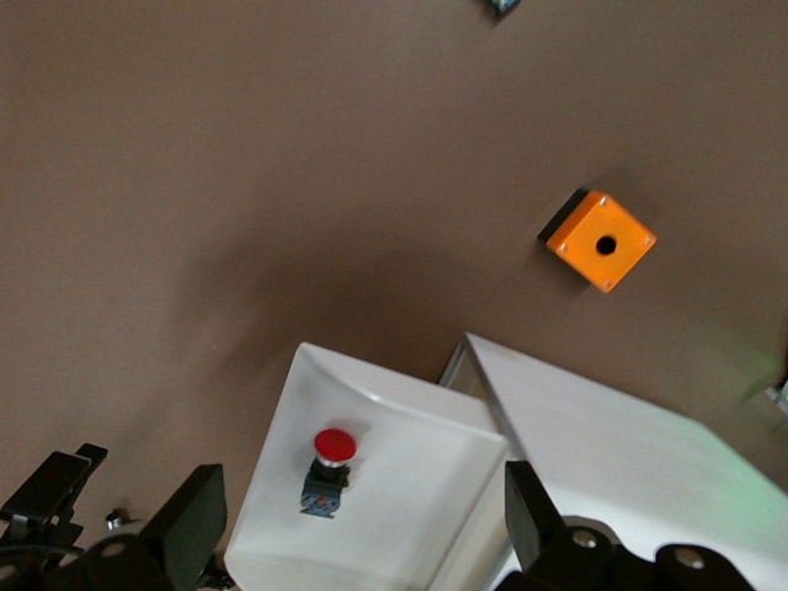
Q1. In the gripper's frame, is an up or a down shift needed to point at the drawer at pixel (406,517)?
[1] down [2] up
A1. 1

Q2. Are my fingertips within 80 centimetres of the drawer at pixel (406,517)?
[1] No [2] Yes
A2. 2

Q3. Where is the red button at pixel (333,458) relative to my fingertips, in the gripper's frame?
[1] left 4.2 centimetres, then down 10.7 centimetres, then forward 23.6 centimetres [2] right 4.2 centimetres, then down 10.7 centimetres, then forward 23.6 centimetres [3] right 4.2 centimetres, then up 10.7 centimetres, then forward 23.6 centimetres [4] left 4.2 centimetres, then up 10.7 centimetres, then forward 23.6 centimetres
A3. 1

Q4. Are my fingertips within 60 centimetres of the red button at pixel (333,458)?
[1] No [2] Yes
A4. 2

